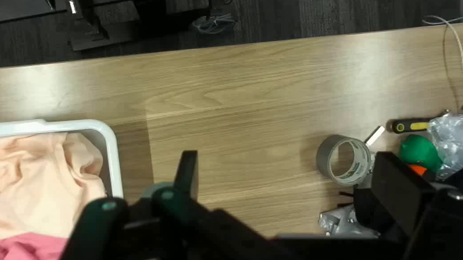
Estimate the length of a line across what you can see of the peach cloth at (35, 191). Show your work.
Actual size ≈ 14.2 cm
Opposite edges: (32, 135), (38, 233)
Size in pixels = √((38 - 32)² + (233 - 135)²) = 98 px
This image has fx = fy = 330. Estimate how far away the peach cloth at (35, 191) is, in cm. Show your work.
Distance from the camera = focal length × actual size / size in pixels = 330 × 14.2 / 98 = 47.8 cm
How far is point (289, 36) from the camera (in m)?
1.390
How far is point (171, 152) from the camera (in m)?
0.592
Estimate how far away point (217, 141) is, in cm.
60.2
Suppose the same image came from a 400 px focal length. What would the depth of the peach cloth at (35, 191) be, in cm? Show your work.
Distance from the camera = focal length × actual size / size in pixels = 400 × 14.2 / 98 = 58.0 cm
